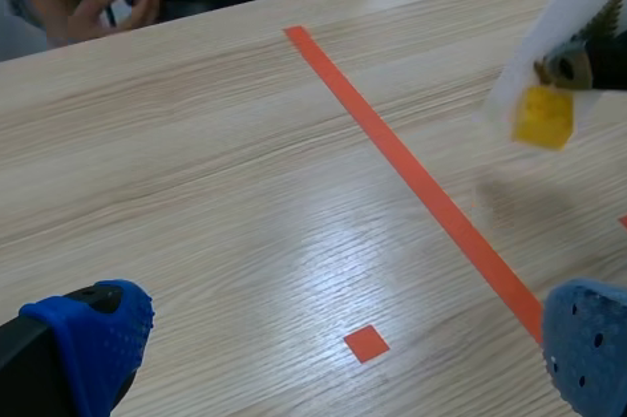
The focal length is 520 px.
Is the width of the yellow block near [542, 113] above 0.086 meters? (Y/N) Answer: N
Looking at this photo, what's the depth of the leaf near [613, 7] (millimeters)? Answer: Roughly 288 millimeters from the viewpoint.
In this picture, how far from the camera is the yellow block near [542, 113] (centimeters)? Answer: 33.0 centimeters, roughly.
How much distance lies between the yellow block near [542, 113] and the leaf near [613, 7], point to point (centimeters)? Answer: My estimate is 6.6 centimeters.
